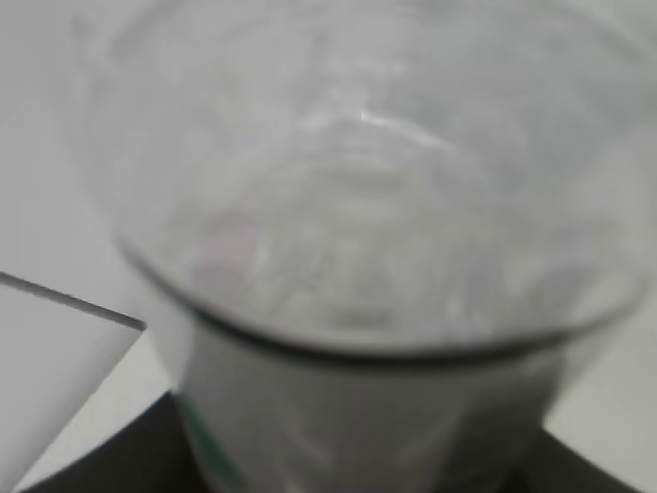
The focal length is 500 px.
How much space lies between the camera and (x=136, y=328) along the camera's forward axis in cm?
35.6

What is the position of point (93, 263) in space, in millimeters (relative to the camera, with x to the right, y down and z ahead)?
(-143, 21, 310)

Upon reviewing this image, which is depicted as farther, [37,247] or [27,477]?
[27,477]

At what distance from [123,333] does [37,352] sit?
5.3 centimetres

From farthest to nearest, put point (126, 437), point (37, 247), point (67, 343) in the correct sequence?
point (67, 343)
point (37, 247)
point (126, 437)

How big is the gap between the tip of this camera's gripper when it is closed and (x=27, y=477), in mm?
321

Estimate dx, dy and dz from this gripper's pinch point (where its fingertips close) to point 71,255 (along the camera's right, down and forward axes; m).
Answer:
(-0.153, -0.020, 0.178)

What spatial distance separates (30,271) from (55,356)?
6.9 centimetres

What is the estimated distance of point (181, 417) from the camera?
8.6 centimetres

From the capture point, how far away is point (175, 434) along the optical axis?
0.259 feet

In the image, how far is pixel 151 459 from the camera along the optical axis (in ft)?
0.236

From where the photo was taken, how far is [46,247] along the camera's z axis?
0.286 metres

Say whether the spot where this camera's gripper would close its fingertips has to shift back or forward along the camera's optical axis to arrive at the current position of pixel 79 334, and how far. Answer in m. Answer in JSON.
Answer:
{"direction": "forward", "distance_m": 0.208}

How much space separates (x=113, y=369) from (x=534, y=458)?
1.082ft

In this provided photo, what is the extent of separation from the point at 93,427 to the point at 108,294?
0.278 ft

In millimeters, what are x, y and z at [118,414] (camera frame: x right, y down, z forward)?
(-131, 116, 319)

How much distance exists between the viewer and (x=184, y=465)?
72mm

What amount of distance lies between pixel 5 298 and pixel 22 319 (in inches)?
0.75

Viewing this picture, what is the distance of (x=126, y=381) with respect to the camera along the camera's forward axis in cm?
32.9

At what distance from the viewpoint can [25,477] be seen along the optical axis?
13.22 inches

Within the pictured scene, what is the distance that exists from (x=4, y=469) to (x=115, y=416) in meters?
0.097

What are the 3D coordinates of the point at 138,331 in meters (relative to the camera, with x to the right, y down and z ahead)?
(-0.134, 0.072, 0.358)

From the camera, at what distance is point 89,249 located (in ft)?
0.994

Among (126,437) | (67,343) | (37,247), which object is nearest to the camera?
(126,437)
